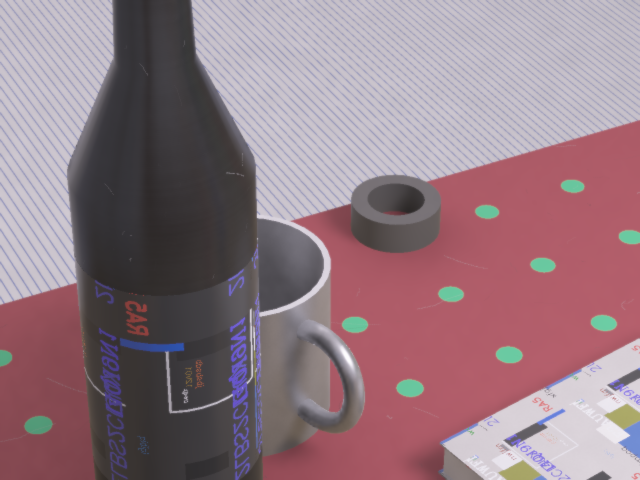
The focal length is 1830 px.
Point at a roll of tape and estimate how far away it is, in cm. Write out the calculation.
Location: (395, 227)
Edges: (351, 214), (440, 214)
Size in pixels = 440 - 351 = 89 px
Real size ~ 4.9 cm
Distance from the camera = focal length * real size / size in pixels = 1830 * 4.9 / 89 = 100.8 cm
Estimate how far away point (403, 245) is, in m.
1.006
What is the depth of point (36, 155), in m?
2.688
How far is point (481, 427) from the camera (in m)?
0.861
